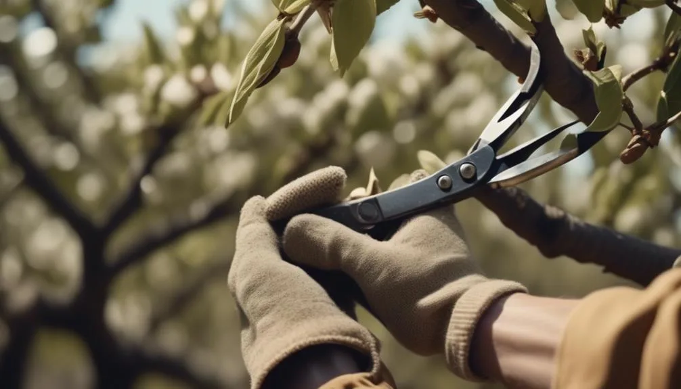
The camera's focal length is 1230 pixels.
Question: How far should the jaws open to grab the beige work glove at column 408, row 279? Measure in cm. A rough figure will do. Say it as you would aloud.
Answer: Eleven centimetres

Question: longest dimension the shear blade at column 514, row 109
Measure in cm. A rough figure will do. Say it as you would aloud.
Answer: Ten centimetres

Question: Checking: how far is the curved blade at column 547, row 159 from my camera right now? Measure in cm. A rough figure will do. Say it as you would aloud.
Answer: One hundred centimetres

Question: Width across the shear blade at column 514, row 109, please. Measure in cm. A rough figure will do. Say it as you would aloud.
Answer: Two centimetres

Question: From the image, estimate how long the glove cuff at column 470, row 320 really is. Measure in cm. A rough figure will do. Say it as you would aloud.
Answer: Eight centimetres

